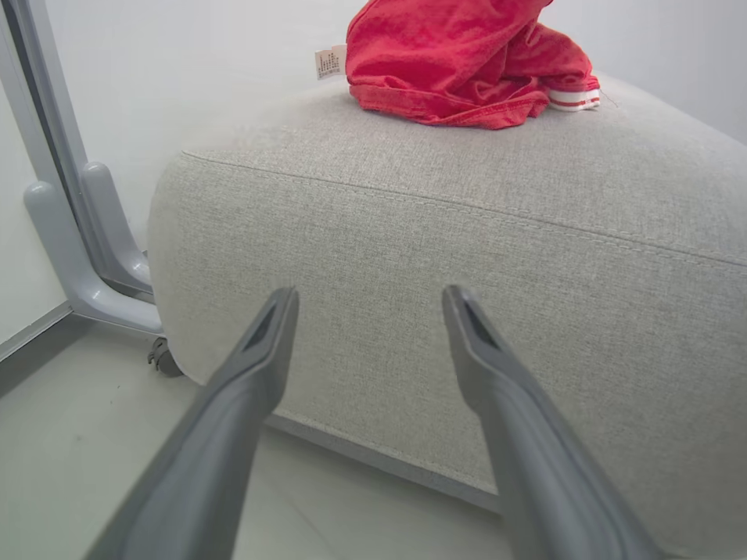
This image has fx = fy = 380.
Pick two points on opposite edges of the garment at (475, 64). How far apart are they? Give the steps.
Actual span: about 20.0 cm
Endpoints: (346, 64), (590, 64)
Span in pixels = 590 - 346 = 244 px
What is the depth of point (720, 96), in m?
1.081
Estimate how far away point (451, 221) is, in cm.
23.2
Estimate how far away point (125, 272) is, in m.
0.584
